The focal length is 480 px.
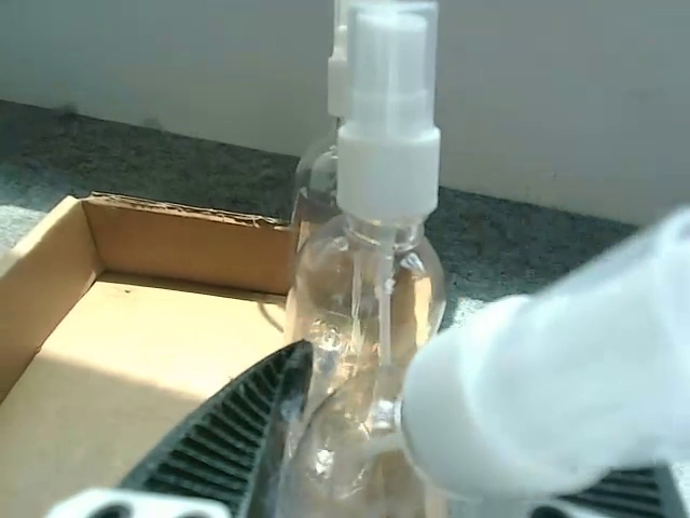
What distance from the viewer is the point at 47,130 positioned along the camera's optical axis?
0.330m

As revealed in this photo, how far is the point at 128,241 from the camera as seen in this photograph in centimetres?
22.2

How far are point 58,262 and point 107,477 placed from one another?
88 mm

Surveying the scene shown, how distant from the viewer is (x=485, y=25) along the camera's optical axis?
11.13 inches

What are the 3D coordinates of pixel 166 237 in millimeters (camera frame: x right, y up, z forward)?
(-87, 10, 223)

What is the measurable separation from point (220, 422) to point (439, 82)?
0.267 m

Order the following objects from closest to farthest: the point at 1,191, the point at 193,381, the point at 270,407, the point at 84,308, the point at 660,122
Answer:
the point at 270,407
the point at 193,381
the point at 84,308
the point at 1,191
the point at 660,122

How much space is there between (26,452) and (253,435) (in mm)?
117

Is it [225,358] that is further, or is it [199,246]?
[199,246]

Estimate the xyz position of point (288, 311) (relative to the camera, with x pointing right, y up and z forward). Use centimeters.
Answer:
(-3.2, -2.4, 22.5)

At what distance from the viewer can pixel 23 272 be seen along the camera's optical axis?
6.94 inches

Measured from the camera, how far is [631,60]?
282 millimetres

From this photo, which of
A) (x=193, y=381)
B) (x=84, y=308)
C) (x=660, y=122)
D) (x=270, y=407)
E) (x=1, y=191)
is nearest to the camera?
(x=270, y=407)

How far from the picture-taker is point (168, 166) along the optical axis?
0.315 metres

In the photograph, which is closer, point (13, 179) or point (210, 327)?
point (210, 327)

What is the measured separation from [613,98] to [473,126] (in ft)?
0.273

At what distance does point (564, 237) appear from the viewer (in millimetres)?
315

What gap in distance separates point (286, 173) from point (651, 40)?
0.231 metres

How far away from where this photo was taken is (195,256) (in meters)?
0.229

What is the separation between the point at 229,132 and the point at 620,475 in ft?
1.065

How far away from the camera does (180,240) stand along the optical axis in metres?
0.224

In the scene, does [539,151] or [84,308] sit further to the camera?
[539,151]

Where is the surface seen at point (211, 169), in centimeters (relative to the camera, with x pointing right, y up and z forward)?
(-9.6, 5.9, 32.0)
